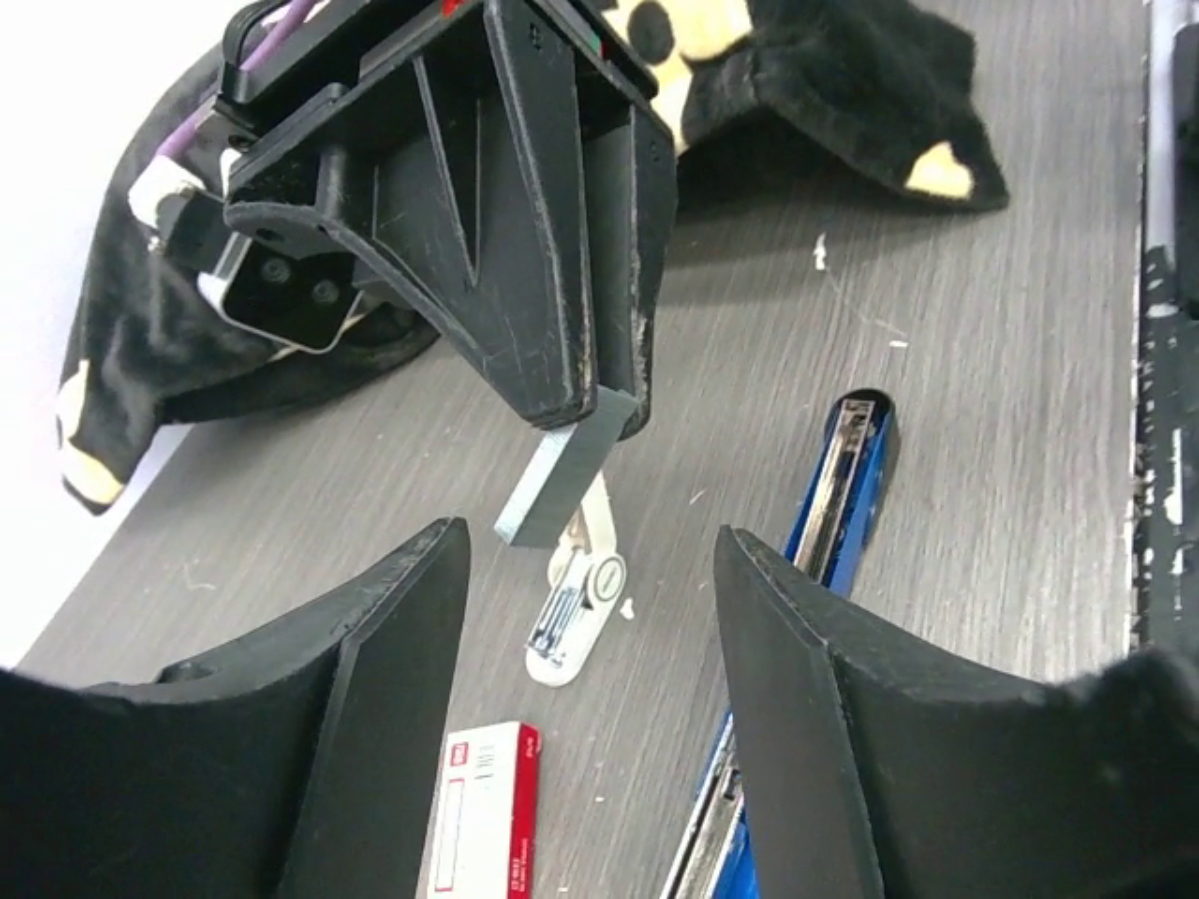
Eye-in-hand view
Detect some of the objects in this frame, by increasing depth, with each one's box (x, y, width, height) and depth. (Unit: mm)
1. red and white box: [427, 723, 114, 176], 291 mm
2. blue stapler: [659, 390, 238, 509], 292 mm
3. white nail clipper: [525, 472, 103, 215], 337 mm
4. black and yellow blanket: [58, 0, 950, 513], 372 mm

